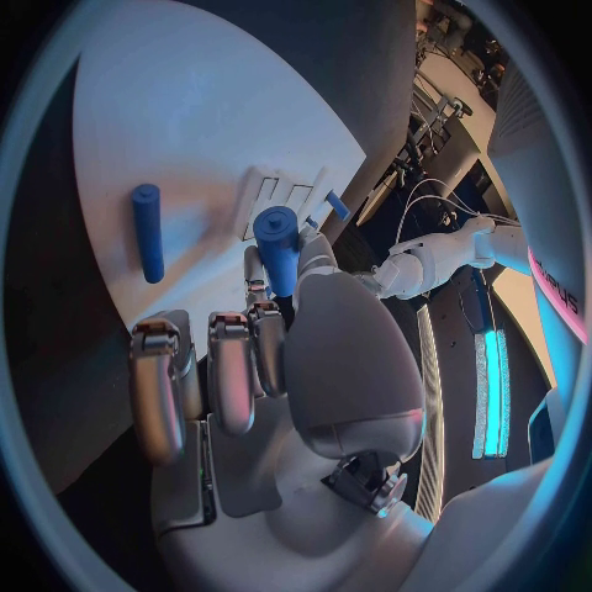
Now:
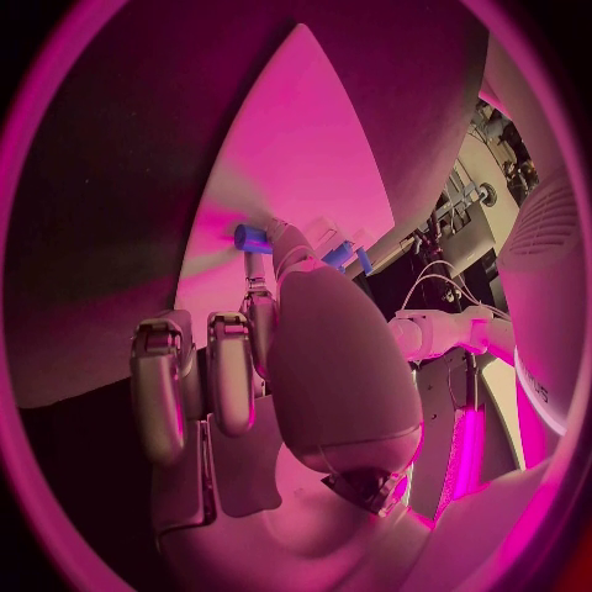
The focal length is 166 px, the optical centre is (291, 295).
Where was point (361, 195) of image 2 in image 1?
[298, 122]
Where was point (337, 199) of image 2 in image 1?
[262, 137]
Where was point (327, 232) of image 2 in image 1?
[263, 182]
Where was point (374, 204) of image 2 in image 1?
[324, 131]
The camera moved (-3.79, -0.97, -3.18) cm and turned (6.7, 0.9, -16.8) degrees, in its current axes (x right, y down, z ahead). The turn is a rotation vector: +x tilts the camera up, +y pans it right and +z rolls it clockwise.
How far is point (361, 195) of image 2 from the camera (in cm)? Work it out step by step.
Same point in image 1: (298, 122)
Lens distortion: too large to triangulate
Depth ~ 15.0 cm
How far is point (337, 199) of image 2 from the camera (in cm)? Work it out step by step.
Same point in image 1: (262, 137)
Lens distortion: too large to triangulate
Depth ~ 13.7 cm
